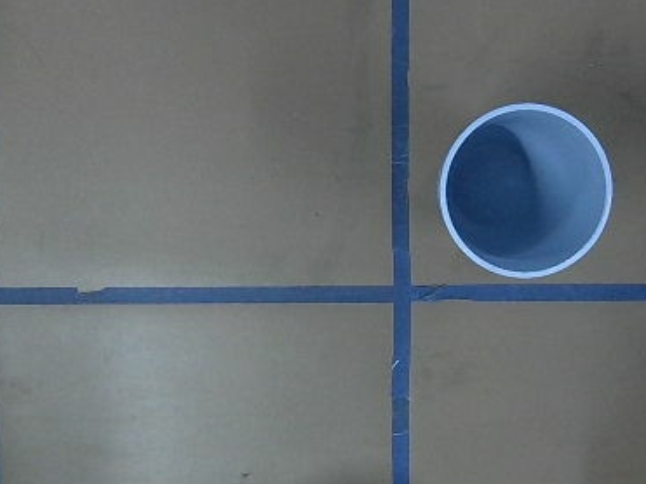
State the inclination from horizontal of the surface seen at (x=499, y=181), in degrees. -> 2
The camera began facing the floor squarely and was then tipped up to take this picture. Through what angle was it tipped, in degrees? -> 6
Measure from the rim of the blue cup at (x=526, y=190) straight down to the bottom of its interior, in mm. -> 103
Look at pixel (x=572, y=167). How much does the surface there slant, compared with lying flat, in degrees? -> 85
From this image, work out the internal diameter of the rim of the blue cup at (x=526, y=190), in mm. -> 72
